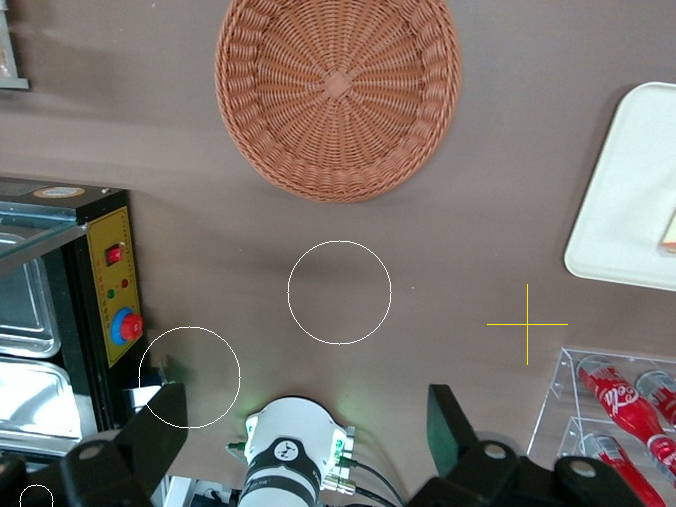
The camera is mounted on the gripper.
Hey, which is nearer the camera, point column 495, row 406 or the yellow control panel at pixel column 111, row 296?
Going with the yellow control panel at pixel column 111, row 296.

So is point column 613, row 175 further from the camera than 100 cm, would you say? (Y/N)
N

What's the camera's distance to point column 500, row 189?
Approximately 56.7 cm.

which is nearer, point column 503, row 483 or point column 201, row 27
Point column 503, row 483 is closer.

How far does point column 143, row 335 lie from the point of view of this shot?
I'd say 71.2 cm.

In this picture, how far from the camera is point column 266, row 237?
62.6 cm.

